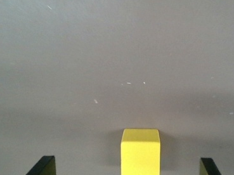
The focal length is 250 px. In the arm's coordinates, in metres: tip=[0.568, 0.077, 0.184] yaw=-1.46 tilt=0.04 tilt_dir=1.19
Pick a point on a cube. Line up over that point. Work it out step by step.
Cube: pixel (140, 153)
Where the gripper would land: (141, 103)
Offset right in the image ≈ 0.000 m
Offset up in the image ≈ -0.056 m
Image right, in the arm's axes = (cos(yaw), sin(yaw)) = (cos(-1.46), sin(-1.46)) = (0.111, -0.994)
Image up, in the arm's axes = (-sin(yaw), cos(yaw)) = (0.994, 0.111)
Move = offset right × image right + offset up × image up = 0.000 × (0.111, -0.994) + (-0.056) × (0.994, 0.111) = (-0.056, -0.006) m
Target = tip + move = (0.568, 0.077) + (-0.056, -0.006) = (0.512, 0.071) m
Distance to move = √((-0.056)² + (-0.006)²) = 0.056 m
Already lined up (within 0.02 m)? 0.056 ≥ 0.02, so no
